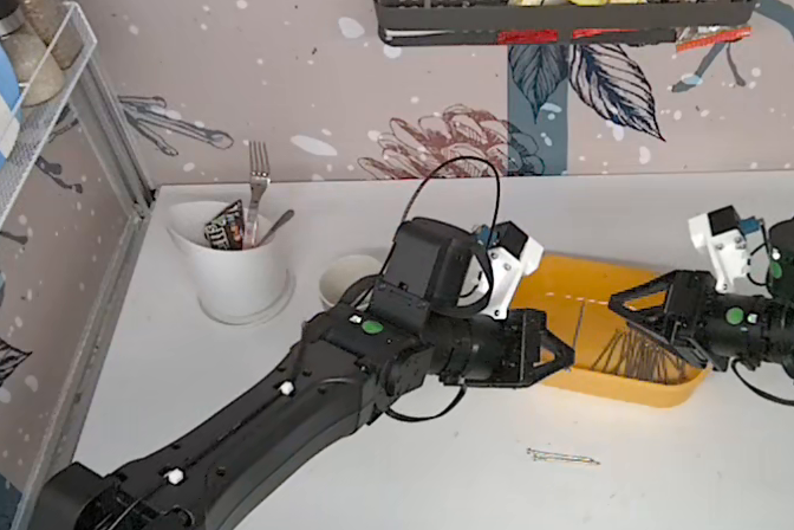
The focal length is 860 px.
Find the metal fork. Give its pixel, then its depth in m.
(255, 154), 1.073 m
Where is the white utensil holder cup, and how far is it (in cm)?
(236, 282), 102.1 cm
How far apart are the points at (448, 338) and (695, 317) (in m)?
0.216
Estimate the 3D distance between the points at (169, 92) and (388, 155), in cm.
30.7
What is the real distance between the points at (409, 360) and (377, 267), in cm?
40.0
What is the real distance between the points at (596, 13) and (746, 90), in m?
0.402
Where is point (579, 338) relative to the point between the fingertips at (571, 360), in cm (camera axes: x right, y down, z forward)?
1.0, -1.9, 1.9
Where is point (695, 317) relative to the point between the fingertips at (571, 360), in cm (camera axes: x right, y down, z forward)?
10.2, -4.6, -7.5
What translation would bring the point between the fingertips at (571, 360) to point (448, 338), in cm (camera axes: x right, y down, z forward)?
-11.0, -3.1, -11.3
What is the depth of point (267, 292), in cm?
106.0
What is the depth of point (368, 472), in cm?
95.8
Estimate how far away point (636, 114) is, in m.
1.223
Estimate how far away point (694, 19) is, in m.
0.910
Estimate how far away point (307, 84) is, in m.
1.154
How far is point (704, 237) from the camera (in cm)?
81.9
